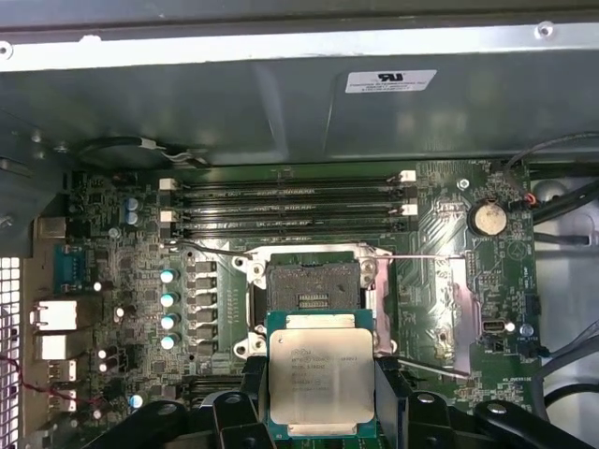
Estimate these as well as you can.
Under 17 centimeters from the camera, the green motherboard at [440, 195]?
No.

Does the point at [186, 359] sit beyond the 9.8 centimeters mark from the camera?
Yes.

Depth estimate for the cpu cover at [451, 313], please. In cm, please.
~23.5 centimeters.

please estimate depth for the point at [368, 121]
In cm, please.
~17.4 centimeters.

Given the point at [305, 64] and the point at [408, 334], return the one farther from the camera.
The point at [408, 334].

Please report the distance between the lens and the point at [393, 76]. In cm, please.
~13.0 centimeters.

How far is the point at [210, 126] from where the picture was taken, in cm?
~18.0 centimeters.

